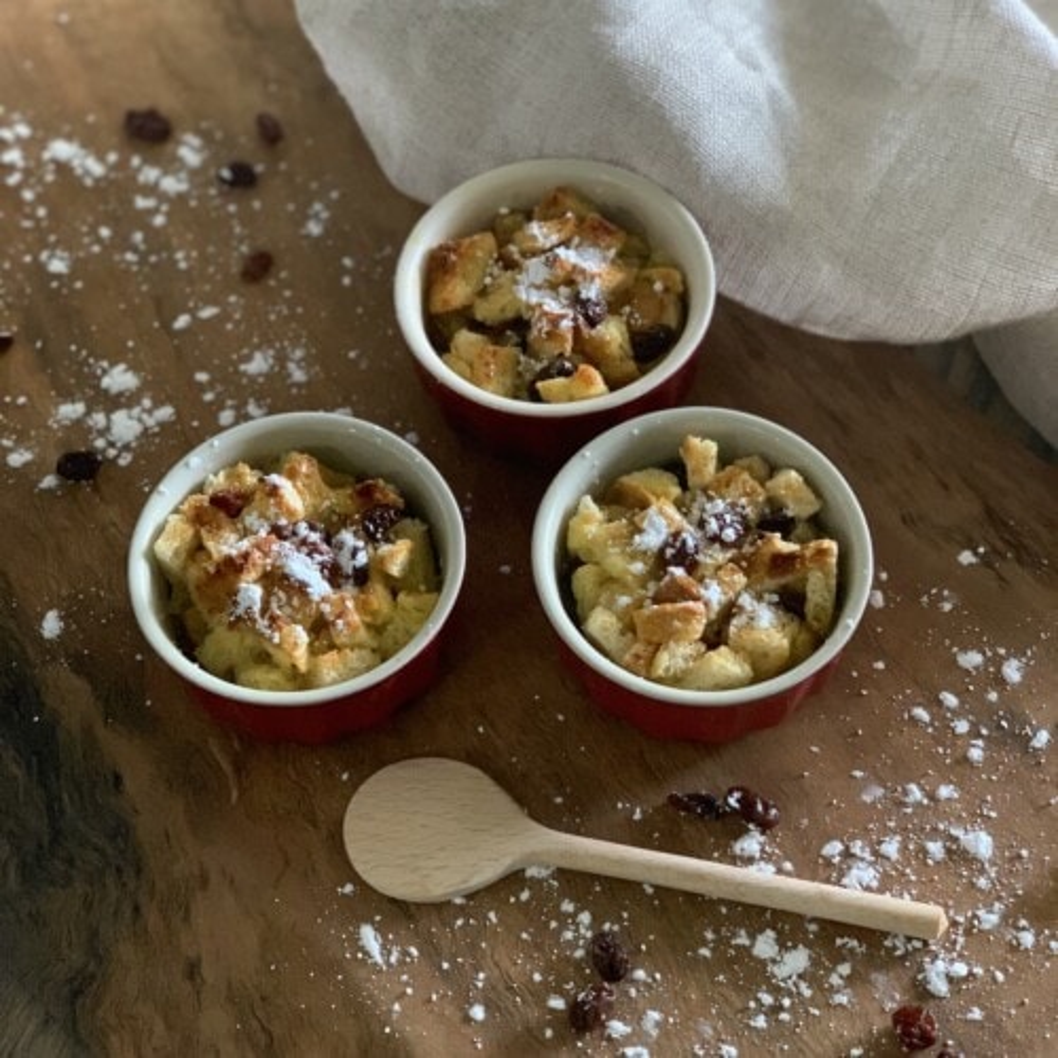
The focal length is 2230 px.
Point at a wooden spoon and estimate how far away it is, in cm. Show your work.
Location: (496, 838)
Opposite edges: (348, 813), (944, 923)
Size in the image = √((944 - 348)² + (923 - 813)²) = 606 px
Physical size ≈ 16.4 cm
Distance = focal length × physical size / size in the image = 2230 × 16.4 / 606 = 60.3 cm
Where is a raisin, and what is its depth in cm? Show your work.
Location: (699, 805)
Opposite edges: (667, 798), (728, 811)
Size in the image = √((728 - 667)² + (811 - 798)²) = 62 px
Physical size ≈ 1.7 cm
Distance = focal length × physical size / size in the image = 2230 × 1.7 / 62 = 61.1 cm
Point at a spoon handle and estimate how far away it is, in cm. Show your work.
Location: (743, 883)
Opposite edges: (540, 845), (946, 925)
Size in the image = √((946 - 540)² + (925 - 845)²) = 414 px
Physical size ≈ 11.0 cm
Distance = focal length × physical size / size in the image = 2230 × 11.0 / 414 = 59.3 cm
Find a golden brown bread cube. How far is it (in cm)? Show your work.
Location: (458, 271)
Opposite edges: (428, 309), (489, 231)
Size in the image = √((489 - 428)² + (309 - 231)²) = 99 px
Physical size ≈ 3.0 cm
Distance = focal length × physical size / size in the image = 2230 × 3.0 / 99 = 67.6 cm
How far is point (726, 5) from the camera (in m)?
0.678
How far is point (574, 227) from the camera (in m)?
0.664
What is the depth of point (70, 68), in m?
0.770
